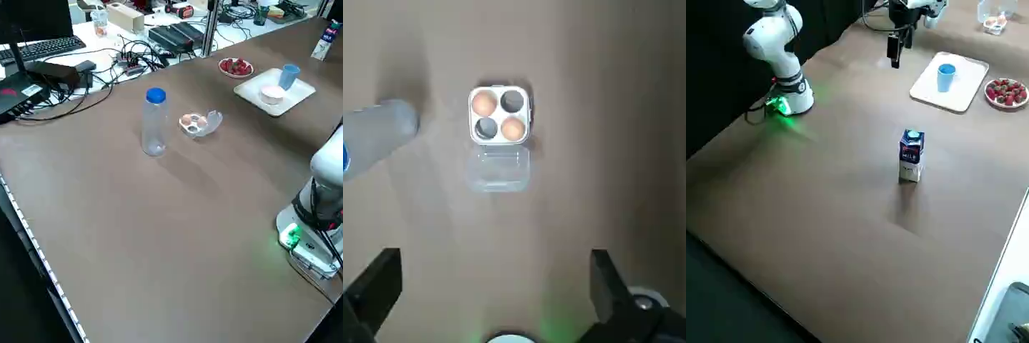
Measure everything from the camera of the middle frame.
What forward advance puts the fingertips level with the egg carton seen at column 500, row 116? Around 16.6 inches forward.
